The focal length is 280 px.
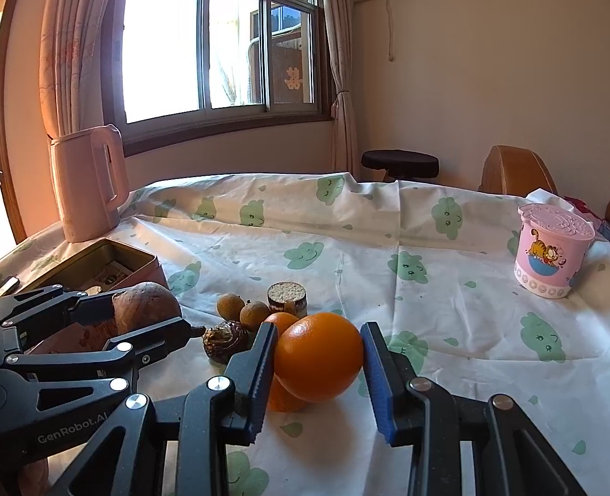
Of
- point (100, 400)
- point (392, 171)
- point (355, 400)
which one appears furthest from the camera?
point (392, 171)

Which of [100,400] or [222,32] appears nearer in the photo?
[100,400]

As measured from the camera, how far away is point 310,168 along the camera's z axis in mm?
2175

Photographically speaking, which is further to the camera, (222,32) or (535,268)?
(222,32)

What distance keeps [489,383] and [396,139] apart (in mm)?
2471

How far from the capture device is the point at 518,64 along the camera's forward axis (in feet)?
4.484

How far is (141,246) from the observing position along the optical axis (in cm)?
39.1

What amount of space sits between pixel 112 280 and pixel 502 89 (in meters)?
2.544

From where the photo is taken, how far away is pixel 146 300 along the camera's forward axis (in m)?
0.142

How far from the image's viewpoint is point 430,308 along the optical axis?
0.774ft

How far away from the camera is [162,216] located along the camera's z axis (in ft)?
1.525

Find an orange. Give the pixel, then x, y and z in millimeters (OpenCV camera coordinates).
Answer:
[319, 356], at (5, 40, 99)

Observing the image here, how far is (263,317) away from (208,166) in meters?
1.426

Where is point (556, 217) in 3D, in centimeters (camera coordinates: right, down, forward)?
(28.6, -3.7, 22.5)

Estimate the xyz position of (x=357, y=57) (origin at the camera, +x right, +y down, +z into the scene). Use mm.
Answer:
(464, -1755, 2131)

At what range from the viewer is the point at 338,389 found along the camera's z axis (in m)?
0.100

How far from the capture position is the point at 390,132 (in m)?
2.288

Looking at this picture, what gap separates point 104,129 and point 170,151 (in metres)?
0.947
